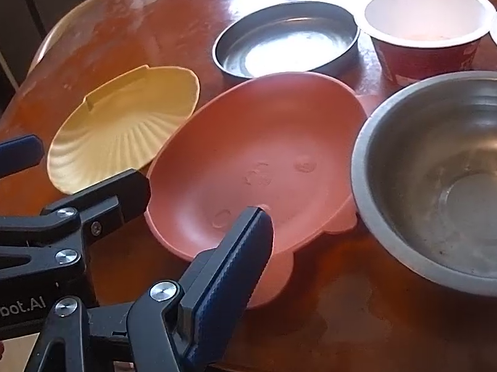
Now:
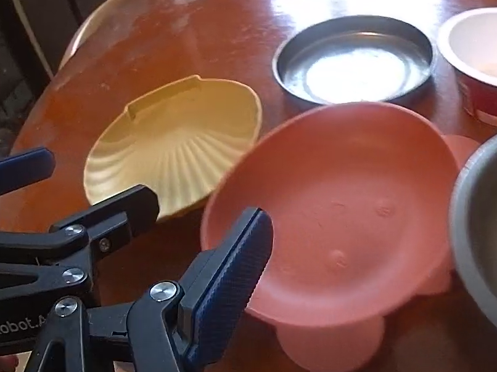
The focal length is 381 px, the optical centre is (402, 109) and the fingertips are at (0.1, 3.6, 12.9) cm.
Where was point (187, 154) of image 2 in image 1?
[137, 134]
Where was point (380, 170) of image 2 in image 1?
[300, 131]
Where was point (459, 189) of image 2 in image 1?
[358, 139]
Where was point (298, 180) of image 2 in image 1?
[227, 146]
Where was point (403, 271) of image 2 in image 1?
[316, 215]
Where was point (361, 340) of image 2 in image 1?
[274, 275]
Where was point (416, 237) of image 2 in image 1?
[329, 186]
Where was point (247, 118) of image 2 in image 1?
[187, 98]
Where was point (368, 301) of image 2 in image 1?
[283, 242]
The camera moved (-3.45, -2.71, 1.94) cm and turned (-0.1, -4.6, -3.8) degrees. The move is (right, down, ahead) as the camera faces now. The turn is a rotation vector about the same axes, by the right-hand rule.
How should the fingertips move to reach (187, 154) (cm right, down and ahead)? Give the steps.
In image 1: (137, 134)
Lens distortion: too large to triangulate
Depth ≈ 25.3 cm
Right of the camera ≈ -16.2 cm
Down from the camera ≈ 3.4 cm
From the fingertips = (right, down, depth) - fingertips = (-16.2, 3.4, 25.3) - (0.1, 3.6, 12.9) = (-16.3, -0.2, 12.4) cm
Between the fingers? no
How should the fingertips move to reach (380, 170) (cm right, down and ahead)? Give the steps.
In image 1: (300, 131)
Lens distortion: small
Corrected for the turn = (300, 131) rotated by (0.1, 4.6, 3.8) degrees = (331, 124)
Shift in x = 331 - 380 = -49 px
Pixels from centre = 331 - 402 = -71 px
Depth = (focal length · move right - pixels from centre · move ahead) / shift = (381 · (-3.45) - (-71) · 1.94) / (-49) = (-1314.45 - (-137.74)) / (-49) = -1176.71 / (-49) = 24.0 cm
Right of the camera = (x - centre x) · depth / focal length = (380 - 402) · 24.0 / 381 = -1.4 cm
Down from the camera = (y - centre y) · depth / focal length = (170 - 109) · 24.0 / 381 = 3.8 cm
From the fingertips = (right, down, depth) - fingertips = (-1.4, 3.8, 24.0) - (0.1, 3.6, 12.9) = (-1.5, 0.2, 11.1) cm
Between the fingers? no
